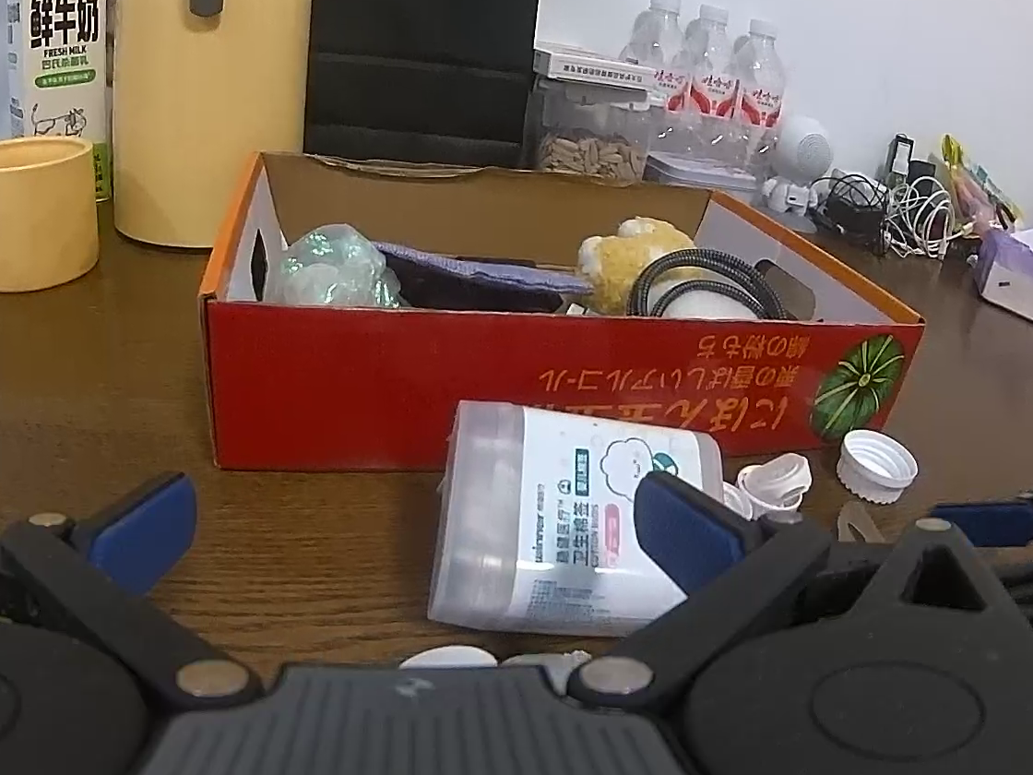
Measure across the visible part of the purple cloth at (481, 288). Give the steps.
Physical size ≈ 8.7 cm
Endpoints: (395, 274), (571, 303)
Size in pixels = √((571 - 395)² + (303 - 274)²) = 178 px
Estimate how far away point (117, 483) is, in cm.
23.4
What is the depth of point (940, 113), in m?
0.736
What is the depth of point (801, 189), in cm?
71.2
